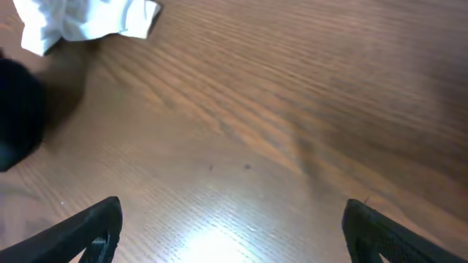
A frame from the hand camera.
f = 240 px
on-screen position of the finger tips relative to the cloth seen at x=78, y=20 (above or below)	below
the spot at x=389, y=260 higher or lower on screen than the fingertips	lower
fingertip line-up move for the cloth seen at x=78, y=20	22.7 centimeters left and 7.5 centimeters up
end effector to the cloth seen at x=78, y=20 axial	30.7 centimeters
